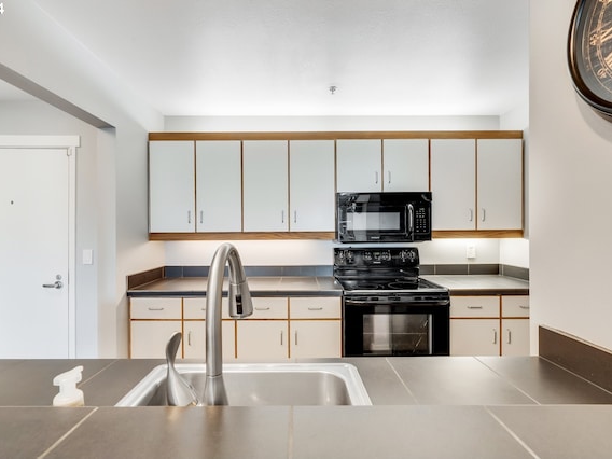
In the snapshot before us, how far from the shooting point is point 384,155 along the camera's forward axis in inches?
123

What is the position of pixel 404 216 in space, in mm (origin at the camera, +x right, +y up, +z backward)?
(844, 116, -3038)

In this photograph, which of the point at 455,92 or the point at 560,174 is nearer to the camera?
the point at 560,174

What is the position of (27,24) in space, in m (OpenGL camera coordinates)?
(-1.33, 0.98, -1.66)

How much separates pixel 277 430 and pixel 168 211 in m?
2.92

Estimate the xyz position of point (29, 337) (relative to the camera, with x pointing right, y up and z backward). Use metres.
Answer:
(-2.25, -0.88, -2.83)

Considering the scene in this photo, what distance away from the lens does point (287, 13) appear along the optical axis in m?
1.80

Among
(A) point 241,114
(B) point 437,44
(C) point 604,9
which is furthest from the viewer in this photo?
(A) point 241,114

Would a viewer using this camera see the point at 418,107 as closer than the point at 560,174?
No

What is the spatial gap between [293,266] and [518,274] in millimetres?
2039

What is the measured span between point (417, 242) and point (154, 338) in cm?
244

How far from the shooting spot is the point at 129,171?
275cm

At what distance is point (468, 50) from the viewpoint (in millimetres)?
2179

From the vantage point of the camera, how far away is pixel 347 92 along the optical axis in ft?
9.17

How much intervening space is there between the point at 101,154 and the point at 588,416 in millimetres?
2874

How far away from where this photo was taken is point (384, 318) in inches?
106

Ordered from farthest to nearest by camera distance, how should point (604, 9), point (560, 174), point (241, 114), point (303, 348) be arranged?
point (241, 114) > point (303, 348) > point (560, 174) > point (604, 9)

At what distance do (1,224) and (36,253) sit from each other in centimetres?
37

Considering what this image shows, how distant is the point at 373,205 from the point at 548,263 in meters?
2.06

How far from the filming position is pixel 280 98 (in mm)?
2913

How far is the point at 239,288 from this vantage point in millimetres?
898

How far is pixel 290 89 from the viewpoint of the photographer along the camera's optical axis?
2.74m
